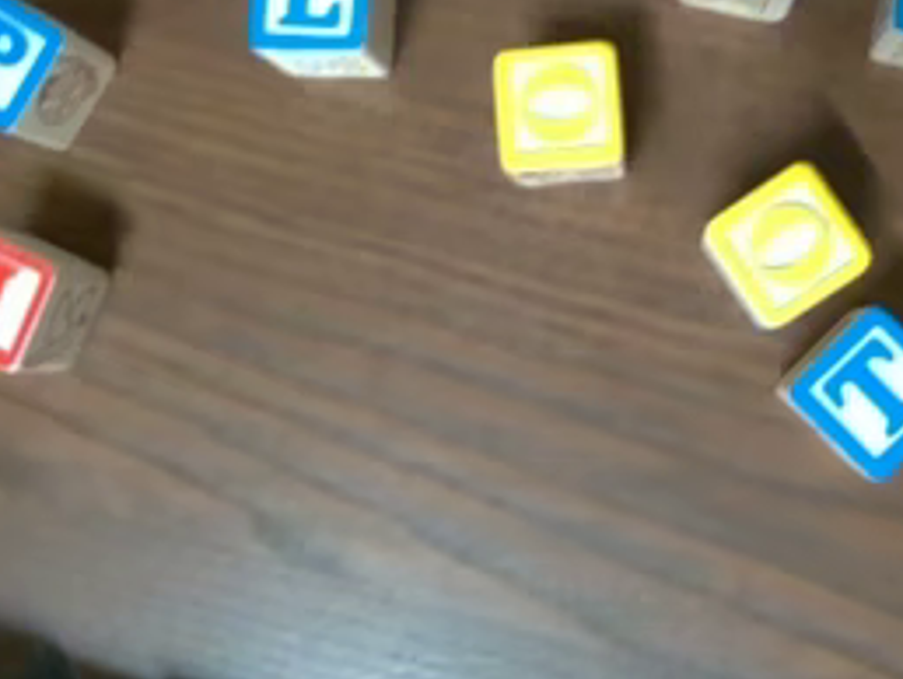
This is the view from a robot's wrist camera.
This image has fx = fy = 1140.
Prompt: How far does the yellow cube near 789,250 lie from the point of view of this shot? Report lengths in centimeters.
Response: Looks like 26.9 cm.

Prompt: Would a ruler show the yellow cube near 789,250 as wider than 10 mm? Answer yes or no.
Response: yes

